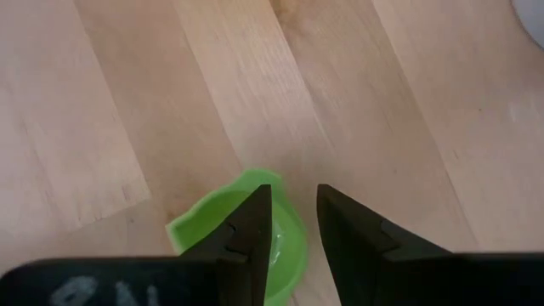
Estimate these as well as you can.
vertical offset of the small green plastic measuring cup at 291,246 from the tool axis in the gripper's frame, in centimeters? For the arm to point straight at the small green plastic measuring cup at 291,246, its up/down shift in the tool frame is 4 centimeters down.
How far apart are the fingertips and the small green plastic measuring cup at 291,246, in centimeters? Measured from the fingertips, the small green plastic measuring cup at 291,246 is 4 centimeters away.
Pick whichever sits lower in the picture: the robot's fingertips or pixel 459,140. In the picture, the robot's fingertips appear lower than pixel 459,140.
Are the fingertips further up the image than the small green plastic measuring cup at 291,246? Yes.
